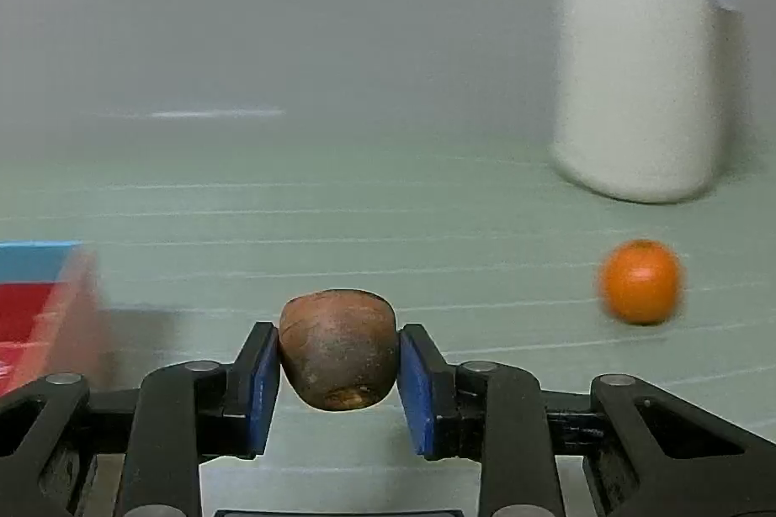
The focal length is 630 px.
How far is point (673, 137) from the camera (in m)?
0.360
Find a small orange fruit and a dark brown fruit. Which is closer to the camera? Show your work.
Small orange fruit: at (641, 276), depth ≈ 26.6 cm
Dark brown fruit: at (337, 337), depth ≈ 13.8 cm
Compare the depths: 13.8 < 26.6
Closer: dark brown fruit
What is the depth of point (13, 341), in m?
0.278
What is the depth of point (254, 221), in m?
0.393
